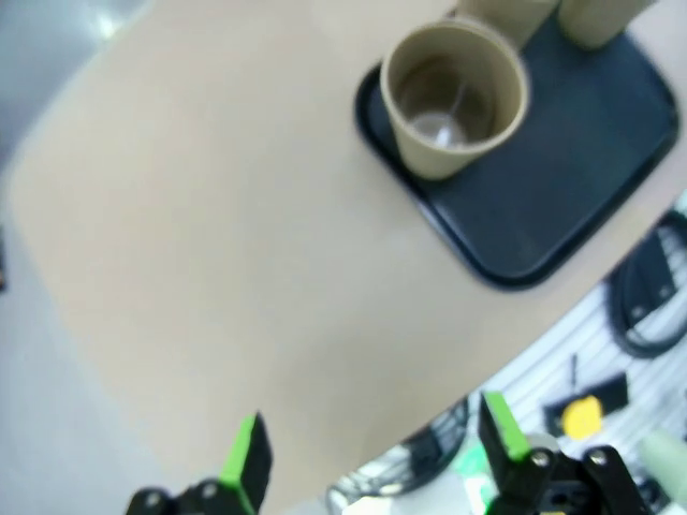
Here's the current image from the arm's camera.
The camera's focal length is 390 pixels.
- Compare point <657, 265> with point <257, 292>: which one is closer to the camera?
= point <257, 292>
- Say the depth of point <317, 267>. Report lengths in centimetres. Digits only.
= 38.0
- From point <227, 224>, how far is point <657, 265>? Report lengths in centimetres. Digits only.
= 60.1
